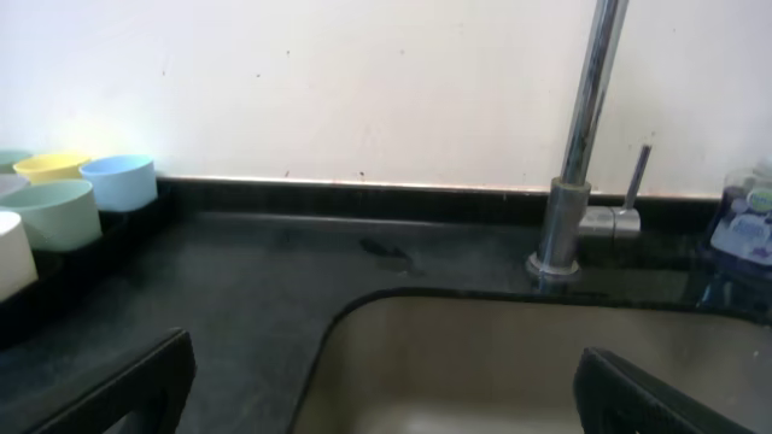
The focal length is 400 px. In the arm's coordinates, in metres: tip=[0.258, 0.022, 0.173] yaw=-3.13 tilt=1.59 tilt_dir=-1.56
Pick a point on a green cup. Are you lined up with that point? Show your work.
Green cup: at (60, 209)
Spot straight below the gripper: below the image
Gap right in the image ≈ -0.318 m
Gap up in the image ≈ 0.263 m
Image right, in the arm's axes = (cos(yaw), sin(yaw)) = (cos(-3.13), sin(-3.13)) = (-1.000, -0.012)
Image up, in the arm's axes = (-sin(yaw), cos(yaw)) = (0.012, -1.000)
Move = gap right × image right + gap up × image up = -0.318 × (-1.000, -0.012) + 0.263 × (0.012, -1.000) = (0.321, -0.259) m
New position = tip + move = (0.258, 0.022) + (0.321, -0.259) = (0.579, -0.237) m
Distance to move = √(0.321² + (-0.259)²) = 0.412 m
Lined up (within 0.02 m)? 0.412 ≥ 0.02, so no
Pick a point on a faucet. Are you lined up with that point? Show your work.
Faucet: at (572, 221)
Spot straight below the gripper: below the image
Gap right in the image ≈ 0.172 m
Gap up in the image ≈ 0.271 m
Image right, in the arm's axes = (cos(yaw), sin(yaw)) = (cos(-3.13), sin(-3.13)) = (-1.000, -0.012)
Image up, in the arm's axes = (-sin(yaw), cos(yaw)) = (0.012, -1.000)
Move = gap right × image right + gap up × image up = 0.172 × (-1.000, -0.012) + 0.271 × (0.012, -1.000) = (-0.169, -0.273) m
New position = tip + move = (0.258, 0.022) + (-0.169, -0.273) = (0.089, -0.251) m
Distance to move = √((-0.169)² + (-0.273)²) = 0.321 m
Lined up (within 0.02 m)? 0.321 ≥ 0.02, so no
